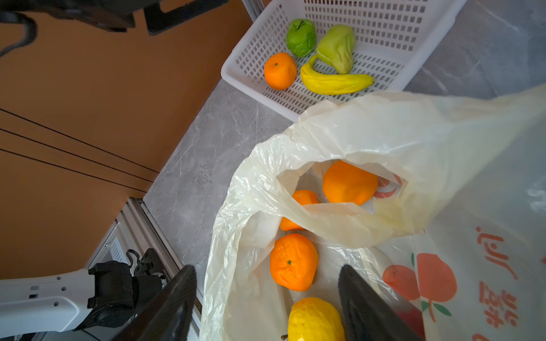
Question: Which one is deeper in the image, the point at [437, 70] or the point at [68, 85]?
Answer: The point at [68, 85]

Question: Which one is deeper in the image, the point at [332, 286] or the point at [90, 98]?
Answer: The point at [90, 98]

Question: Which one is deeper in the image, the point at [281, 276] or the point at [349, 85]?
Answer: The point at [349, 85]

Question: Report the depth value at the point at [79, 34].
Answer: Approximately 16.2in

Question: need distance the point at [349, 85] to the point at [79, 34]
Answer: Approximately 22.7in

